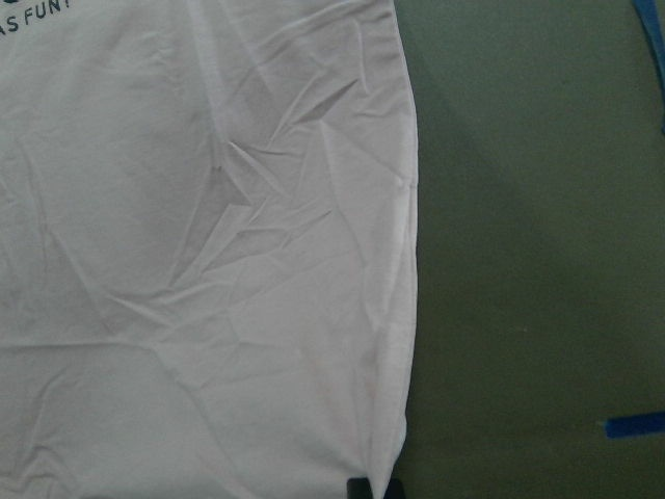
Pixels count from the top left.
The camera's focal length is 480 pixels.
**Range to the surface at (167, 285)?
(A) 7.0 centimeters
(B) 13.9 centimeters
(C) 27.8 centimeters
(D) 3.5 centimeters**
C

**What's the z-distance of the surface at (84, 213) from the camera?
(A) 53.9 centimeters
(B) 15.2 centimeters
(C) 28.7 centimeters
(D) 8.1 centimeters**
C

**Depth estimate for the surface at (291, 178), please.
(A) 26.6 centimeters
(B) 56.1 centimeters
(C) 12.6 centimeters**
A

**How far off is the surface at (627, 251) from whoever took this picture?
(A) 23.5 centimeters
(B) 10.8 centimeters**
A

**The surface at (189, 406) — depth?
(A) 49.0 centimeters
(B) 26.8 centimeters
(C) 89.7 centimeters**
B

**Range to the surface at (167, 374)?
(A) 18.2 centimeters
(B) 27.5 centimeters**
B

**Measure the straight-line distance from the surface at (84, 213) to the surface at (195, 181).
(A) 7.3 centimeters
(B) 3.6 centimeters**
A

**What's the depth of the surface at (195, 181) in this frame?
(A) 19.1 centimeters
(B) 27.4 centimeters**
B

